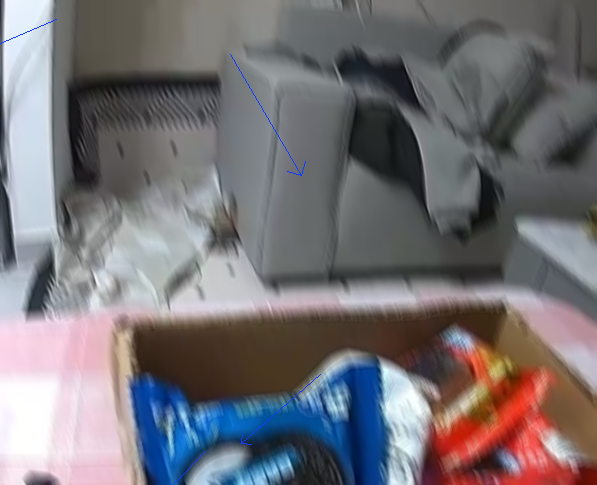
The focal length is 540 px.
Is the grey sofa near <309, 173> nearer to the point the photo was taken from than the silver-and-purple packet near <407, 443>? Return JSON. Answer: {"value": false}
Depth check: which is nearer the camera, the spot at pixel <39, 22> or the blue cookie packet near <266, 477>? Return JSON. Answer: {"value": "blue cookie packet near <266, 477>"}
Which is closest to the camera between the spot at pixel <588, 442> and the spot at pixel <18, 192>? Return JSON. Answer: {"value": "spot at pixel <588, 442>"}
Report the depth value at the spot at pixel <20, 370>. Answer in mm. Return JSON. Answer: {"value_mm": 353}
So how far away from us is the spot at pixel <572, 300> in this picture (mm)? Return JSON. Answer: {"value_mm": 951}
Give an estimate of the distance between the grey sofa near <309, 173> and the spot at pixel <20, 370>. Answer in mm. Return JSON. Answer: {"value_mm": 1086}
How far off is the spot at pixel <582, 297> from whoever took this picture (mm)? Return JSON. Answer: {"value_mm": 923}
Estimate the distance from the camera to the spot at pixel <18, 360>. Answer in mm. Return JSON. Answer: {"value_mm": 364}
